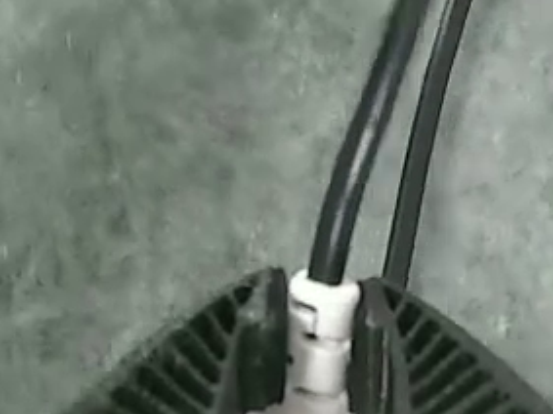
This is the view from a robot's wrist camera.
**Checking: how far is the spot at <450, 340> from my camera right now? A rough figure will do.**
11 centimeters

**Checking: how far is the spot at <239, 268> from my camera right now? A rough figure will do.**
17 centimeters

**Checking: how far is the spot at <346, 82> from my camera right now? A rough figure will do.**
18 centimeters

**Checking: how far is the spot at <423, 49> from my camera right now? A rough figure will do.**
19 centimeters

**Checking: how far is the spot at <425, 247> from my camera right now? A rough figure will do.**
17 centimeters

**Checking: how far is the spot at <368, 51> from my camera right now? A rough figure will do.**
19 centimeters

